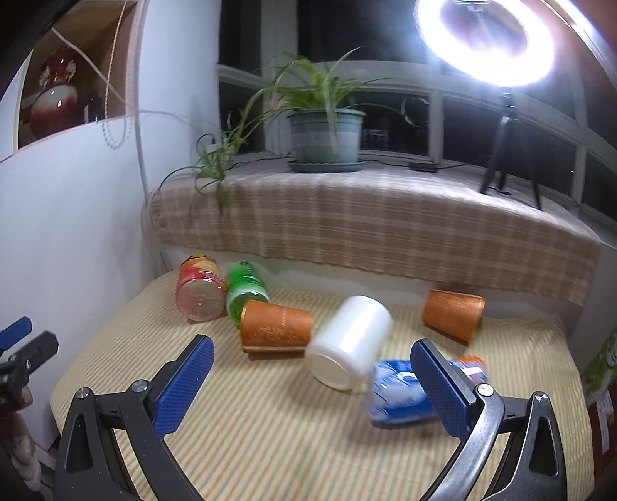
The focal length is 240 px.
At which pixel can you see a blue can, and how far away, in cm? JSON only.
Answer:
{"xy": [405, 393], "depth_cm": 17.9}

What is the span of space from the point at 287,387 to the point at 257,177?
31.8 centimetres

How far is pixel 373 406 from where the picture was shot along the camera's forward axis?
0.610 feet

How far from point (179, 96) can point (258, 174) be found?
38.4cm

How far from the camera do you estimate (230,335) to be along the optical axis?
33.2cm

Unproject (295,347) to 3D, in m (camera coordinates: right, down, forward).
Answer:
(-0.018, 0.098, 0.278)

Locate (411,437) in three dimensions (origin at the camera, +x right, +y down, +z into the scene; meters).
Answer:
(0.105, 0.178, 0.184)

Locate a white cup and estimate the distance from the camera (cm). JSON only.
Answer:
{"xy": [351, 341], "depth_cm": 23.3}

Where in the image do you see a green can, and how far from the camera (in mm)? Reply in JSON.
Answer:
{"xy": [245, 289], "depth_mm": 324}

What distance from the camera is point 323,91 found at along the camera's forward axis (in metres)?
0.30

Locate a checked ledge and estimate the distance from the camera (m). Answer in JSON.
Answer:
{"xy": [366, 220], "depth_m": 0.318}

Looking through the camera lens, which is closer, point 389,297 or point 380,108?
point 389,297

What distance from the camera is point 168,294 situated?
0.42 meters

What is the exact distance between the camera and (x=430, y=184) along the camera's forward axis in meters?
0.31

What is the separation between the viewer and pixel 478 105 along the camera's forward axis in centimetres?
64.9

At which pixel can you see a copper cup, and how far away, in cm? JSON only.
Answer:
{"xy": [275, 323], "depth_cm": 27.4}

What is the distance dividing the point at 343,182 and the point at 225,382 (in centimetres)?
30.6

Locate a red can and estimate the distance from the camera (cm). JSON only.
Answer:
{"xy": [199, 293], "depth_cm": 33.2}

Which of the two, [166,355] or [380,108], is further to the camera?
[380,108]

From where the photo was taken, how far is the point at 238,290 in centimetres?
32.5

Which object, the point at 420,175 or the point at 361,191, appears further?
the point at 420,175

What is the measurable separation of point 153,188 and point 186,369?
1.783 ft

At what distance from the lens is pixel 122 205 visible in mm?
389
